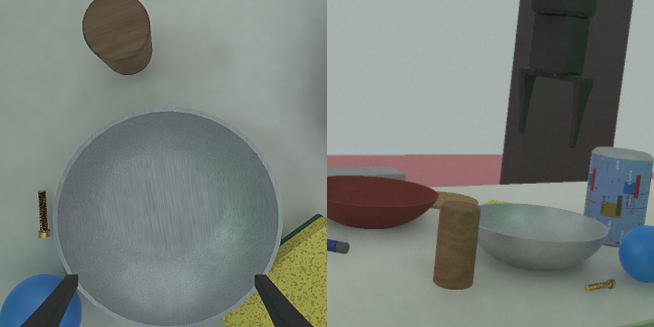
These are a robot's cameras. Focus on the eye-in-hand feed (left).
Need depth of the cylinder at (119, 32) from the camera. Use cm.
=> about 18.6 centimeters
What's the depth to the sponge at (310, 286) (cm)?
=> about 26.1 centimeters
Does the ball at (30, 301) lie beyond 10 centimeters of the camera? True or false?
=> true
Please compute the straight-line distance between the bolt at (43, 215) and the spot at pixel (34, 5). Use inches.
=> about 6.1 inches
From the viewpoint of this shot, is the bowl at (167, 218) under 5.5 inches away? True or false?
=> false
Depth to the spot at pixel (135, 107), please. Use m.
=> about 0.264 meters
